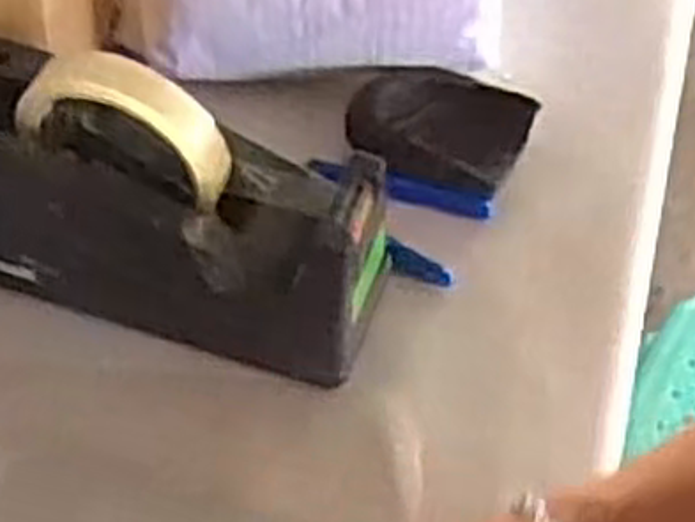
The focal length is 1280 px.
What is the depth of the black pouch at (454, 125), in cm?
66.1
